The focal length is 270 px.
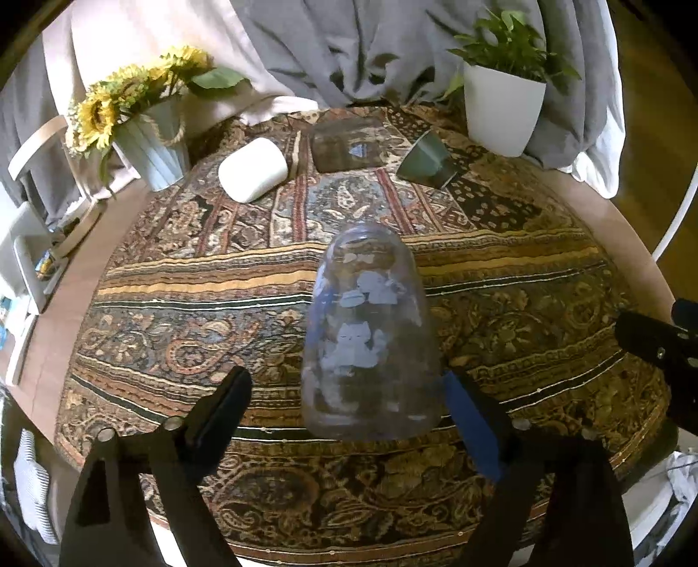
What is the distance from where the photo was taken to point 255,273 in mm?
233

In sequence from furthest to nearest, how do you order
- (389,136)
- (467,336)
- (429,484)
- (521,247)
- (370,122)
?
(389,136) > (370,122) > (521,247) > (467,336) > (429,484)

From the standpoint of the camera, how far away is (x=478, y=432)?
72 millimetres

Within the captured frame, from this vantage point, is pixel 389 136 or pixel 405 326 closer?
pixel 405 326

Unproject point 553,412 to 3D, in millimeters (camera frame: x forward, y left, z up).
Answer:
(132, -145, -82)

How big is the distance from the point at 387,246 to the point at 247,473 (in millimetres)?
166

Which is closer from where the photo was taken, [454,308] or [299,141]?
[454,308]

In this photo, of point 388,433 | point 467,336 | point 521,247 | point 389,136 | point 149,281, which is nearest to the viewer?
point 388,433

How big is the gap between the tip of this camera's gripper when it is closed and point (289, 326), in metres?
0.08

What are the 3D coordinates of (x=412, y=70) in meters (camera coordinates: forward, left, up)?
(0.329, -0.114, 0.387)

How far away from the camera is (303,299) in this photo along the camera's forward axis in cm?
21.1

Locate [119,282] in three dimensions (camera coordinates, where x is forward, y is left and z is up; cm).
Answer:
(25.3, 29.1, 1.6)

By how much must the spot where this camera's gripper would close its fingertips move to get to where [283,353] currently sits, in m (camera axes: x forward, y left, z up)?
(0.053, 0.044, -0.007)

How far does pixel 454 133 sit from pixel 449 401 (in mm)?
464

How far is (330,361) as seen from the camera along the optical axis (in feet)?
0.36

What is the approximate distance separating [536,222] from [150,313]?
1.414ft

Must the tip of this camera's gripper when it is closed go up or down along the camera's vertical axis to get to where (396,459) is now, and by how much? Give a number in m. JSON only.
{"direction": "down", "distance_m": 0.062}

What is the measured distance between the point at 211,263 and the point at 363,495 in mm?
243

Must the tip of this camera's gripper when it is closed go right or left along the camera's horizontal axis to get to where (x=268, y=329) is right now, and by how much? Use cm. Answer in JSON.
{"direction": "left", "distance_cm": 5.9}

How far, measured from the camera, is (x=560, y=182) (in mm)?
308

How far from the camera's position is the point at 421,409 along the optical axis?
98mm

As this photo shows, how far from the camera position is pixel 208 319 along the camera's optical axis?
0.21 m

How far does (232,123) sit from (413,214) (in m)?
0.47

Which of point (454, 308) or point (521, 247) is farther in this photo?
point (521, 247)

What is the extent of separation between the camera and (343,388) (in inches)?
3.99

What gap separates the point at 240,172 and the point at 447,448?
1.061 feet

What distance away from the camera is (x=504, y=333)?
0.17m
